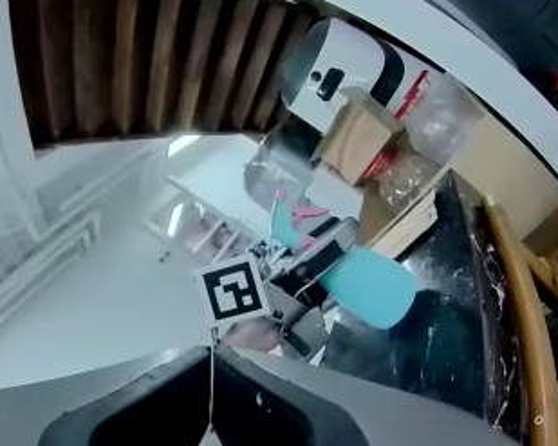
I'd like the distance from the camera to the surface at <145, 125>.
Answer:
The depth is 1.97 metres.
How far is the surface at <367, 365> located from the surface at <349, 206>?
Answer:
About 0.96 metres apart.
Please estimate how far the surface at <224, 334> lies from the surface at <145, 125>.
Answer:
I'd say 2.18 metres.
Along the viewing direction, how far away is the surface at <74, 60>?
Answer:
Looks like 1.25 metres.
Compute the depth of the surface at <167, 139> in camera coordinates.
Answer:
Roughly 3.05 metres from the viewpoint.
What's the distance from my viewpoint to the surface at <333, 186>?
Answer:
Roughly 1.22 metres.
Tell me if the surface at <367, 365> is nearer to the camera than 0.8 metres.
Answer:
yes
